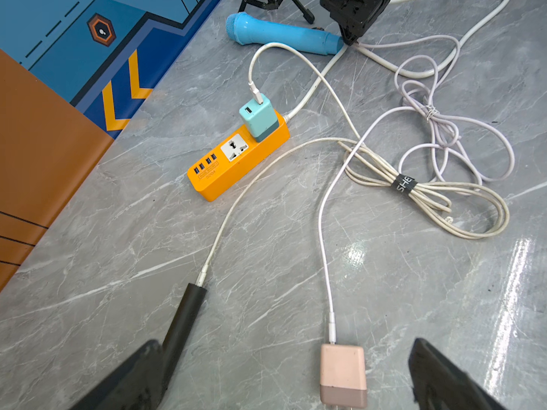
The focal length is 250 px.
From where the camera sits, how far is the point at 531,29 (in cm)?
33.2

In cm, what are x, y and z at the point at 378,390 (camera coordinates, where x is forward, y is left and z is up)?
(23.3, -10.1, -16.6)

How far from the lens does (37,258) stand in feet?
1.49

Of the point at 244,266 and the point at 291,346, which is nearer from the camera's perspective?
the point at 291,346

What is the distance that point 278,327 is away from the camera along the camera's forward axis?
0.28 metres

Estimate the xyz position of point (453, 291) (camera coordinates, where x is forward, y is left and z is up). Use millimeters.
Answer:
(244, -182, -82)

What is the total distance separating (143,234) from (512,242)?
46.9 cm

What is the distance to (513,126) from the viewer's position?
0.29 meters

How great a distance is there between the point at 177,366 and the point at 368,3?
467mm

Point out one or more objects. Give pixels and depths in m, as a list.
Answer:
- orange power strip (239, 159): 0.363 m
- pink adapter (342, 374): 0.226 m
- teal adapter (259, 118): 0.331 m

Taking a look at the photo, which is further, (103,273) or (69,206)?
(69,206)

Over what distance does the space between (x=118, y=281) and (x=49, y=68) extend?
353 mm

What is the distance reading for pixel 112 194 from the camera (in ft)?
1.51

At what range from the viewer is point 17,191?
457 mm

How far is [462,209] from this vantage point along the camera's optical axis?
0.27 m

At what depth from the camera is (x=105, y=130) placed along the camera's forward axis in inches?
21.33

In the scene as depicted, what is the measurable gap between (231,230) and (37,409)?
1.064 feet

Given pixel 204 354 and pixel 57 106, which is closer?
pixel 204 354
